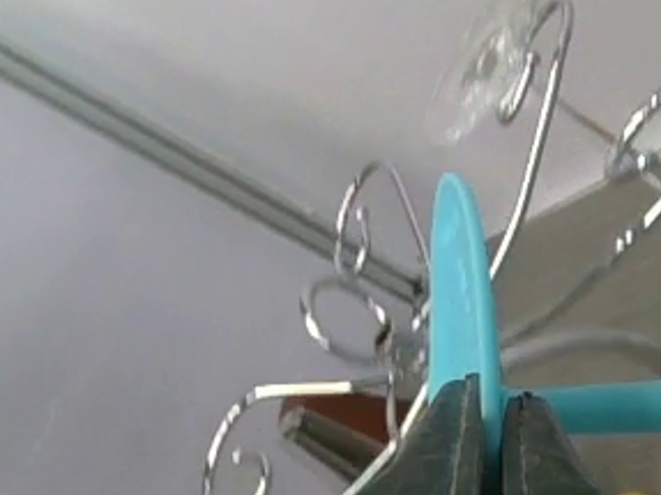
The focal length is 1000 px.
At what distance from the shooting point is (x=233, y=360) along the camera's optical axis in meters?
1.070

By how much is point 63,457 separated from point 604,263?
0.524 meters

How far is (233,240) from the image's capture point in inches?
43.89

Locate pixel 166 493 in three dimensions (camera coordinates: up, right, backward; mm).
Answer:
(-239, -152, -993)

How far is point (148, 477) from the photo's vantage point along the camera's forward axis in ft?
3.251

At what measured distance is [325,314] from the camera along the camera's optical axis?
3.708 ft

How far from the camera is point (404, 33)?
85.5 centimetres

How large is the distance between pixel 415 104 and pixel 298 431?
1.134 feet

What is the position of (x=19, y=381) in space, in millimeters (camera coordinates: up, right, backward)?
(-123, -276, -966)

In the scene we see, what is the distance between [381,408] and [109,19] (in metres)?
0.454

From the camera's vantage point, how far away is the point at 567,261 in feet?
2.922

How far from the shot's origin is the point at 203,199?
1111mm

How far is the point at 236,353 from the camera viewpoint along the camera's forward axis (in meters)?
1.075

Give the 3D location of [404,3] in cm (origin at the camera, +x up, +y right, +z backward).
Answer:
(19.9, 6.4, -82.8)

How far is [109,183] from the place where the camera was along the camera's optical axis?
1064 mm

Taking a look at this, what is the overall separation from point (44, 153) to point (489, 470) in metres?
0.981

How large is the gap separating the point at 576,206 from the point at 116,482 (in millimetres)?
505
